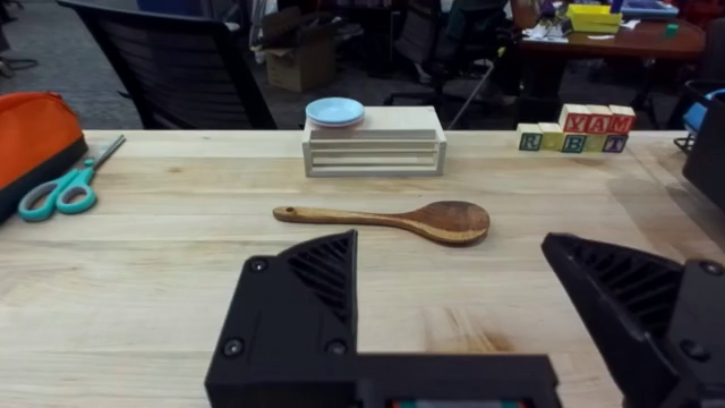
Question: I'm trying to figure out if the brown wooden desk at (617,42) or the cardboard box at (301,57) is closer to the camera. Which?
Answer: brown wooden desk

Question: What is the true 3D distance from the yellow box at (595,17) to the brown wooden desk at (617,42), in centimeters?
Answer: 12.6

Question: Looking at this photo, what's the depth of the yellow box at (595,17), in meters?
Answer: 1.501

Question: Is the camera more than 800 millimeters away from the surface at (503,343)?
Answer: No.

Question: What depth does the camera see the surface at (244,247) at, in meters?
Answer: 0.436

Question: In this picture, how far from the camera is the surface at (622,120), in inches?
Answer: 22.6

